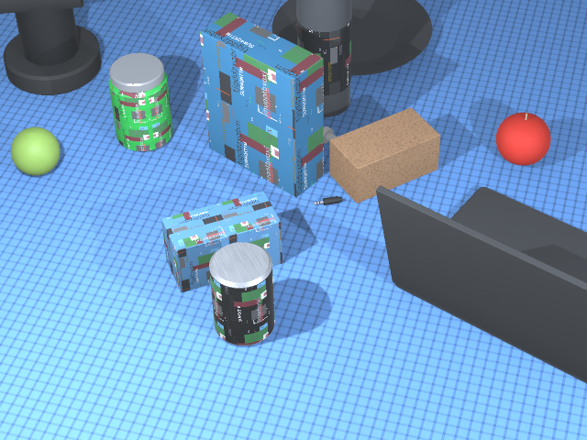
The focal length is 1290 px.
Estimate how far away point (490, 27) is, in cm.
202.0
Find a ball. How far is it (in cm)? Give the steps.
Pixel: (35, 150)
Edge pixels: (11, 151), (60, 151)
Size in the image = 60 - 11 = 49 px
Actual size ≈ 6.5 cm
Depth = focal length × actual size / size in the image = 1290 × 6.5 / 49 = 171.1 cm
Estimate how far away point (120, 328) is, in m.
1.585
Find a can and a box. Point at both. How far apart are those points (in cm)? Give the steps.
Can: pixel (242, 293), depth ≈ 149.2 cm
Box: pixel (218, 232), depth ≈ 159.5 cm
Gap across the image ≈ 7.7 cm
Depth gap = 159.5 - 149.2 = 10.3 cm
Total distance = √(gap across the image² + depth gap²) = √(7.7² + 10.3²) = 12.9 cm
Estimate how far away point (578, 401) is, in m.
1.491
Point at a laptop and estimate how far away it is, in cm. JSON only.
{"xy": [495, 271], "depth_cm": 143.7}
